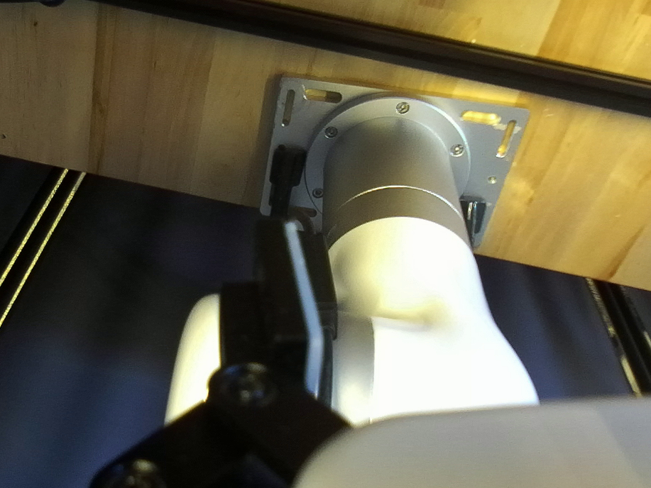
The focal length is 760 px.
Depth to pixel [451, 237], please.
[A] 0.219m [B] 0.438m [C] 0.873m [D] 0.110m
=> B
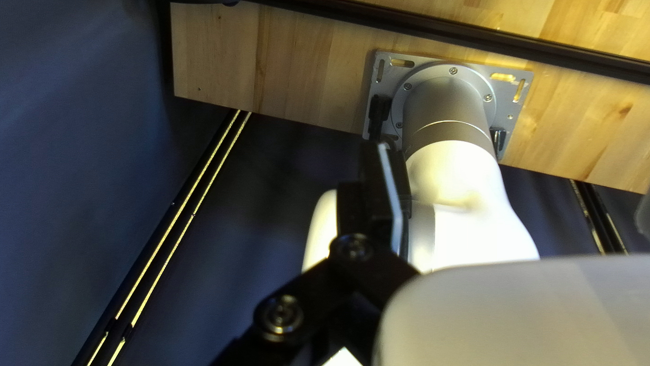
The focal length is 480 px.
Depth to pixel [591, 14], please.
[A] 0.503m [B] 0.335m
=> A
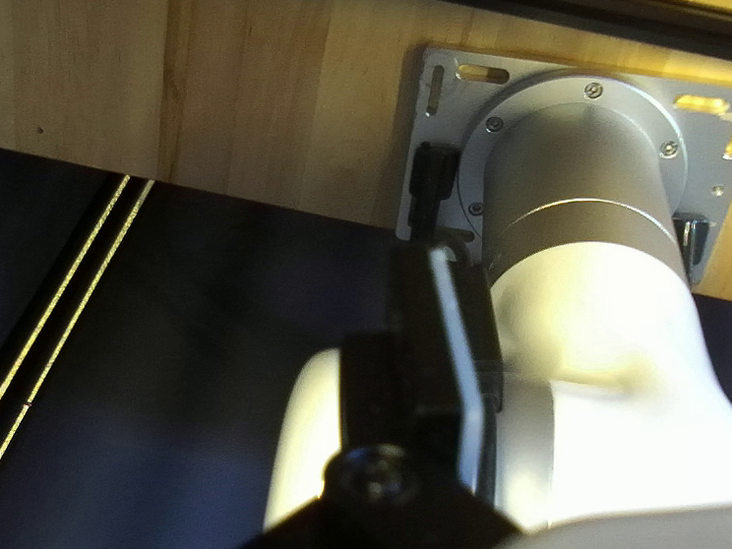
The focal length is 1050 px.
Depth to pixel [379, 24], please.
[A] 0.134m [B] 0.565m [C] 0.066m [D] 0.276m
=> B
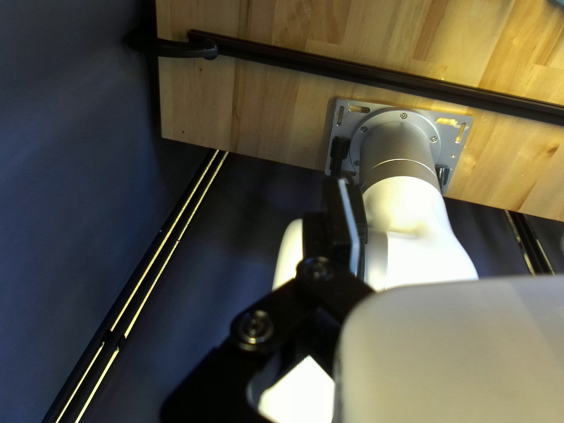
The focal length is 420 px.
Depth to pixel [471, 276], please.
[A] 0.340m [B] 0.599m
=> A
